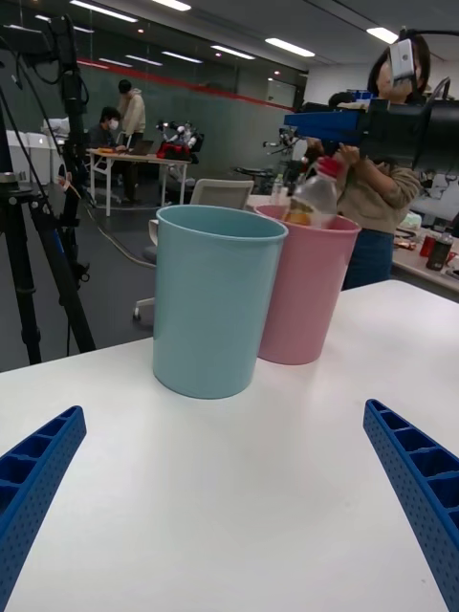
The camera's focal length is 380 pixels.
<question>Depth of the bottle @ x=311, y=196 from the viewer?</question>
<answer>It's 510 mm away.</answer>
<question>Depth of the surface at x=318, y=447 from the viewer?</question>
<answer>It's 410 mm away.</answer>
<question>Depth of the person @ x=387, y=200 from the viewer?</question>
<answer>It's 1415 mm away.</answer>
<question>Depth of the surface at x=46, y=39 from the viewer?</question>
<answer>It's 698 mm away.</answer>
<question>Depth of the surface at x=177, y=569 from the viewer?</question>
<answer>It's 272 mm away.</answer>
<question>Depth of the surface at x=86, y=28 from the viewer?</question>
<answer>It's 4554 mm away.</answer>
